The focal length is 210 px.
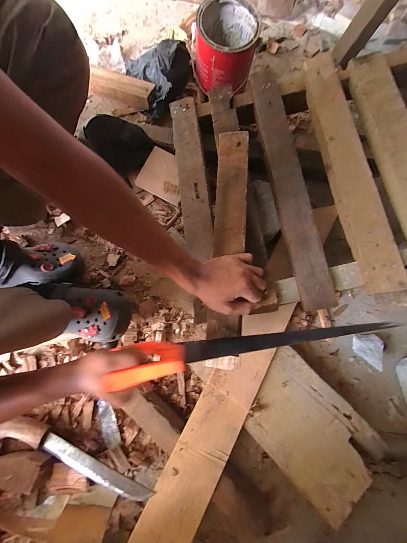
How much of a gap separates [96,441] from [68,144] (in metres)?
0.545

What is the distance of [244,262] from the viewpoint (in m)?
0.362

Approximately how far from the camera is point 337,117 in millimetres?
428

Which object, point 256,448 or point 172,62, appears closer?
point 256,448

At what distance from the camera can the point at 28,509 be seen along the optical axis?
1.360 ft

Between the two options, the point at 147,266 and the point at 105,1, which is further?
the point at 105,1

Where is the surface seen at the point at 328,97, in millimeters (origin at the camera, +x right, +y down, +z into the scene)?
(259, -360, 442)

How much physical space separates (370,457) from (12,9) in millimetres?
933

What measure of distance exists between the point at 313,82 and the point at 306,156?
15.2 cm

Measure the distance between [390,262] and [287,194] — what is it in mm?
216

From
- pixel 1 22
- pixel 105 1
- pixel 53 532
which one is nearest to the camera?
pixel 1 22

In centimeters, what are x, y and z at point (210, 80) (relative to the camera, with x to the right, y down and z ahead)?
(1.9, -50.5, 56.4)

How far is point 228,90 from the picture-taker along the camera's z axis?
0.507 m

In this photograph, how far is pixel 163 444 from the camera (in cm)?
42.0

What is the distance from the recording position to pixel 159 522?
38.5cm

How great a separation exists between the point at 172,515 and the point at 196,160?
2.315 ft

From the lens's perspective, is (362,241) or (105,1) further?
(105,1)

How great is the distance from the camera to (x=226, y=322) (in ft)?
1.198

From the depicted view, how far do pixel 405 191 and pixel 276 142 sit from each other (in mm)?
261

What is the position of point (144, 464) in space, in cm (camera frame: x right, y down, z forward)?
(-12.1, 39.7, 44.0)

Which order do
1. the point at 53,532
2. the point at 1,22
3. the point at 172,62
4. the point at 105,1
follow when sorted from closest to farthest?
the point at 1,22 < the point at 53,532 < the point at 172,62 < the point at 105,1

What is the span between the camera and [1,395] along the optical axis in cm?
27.1

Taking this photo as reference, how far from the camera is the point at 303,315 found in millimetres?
503
